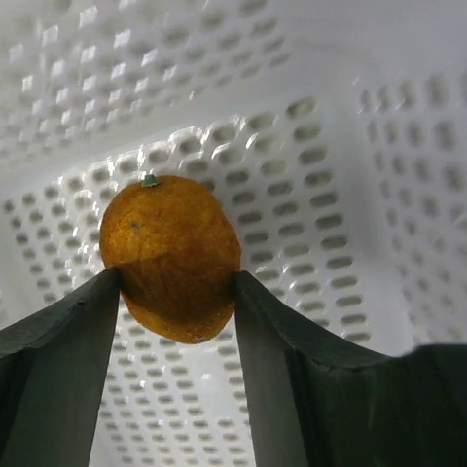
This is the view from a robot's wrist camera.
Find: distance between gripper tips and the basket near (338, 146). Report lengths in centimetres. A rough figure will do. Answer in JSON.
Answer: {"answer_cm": 8}
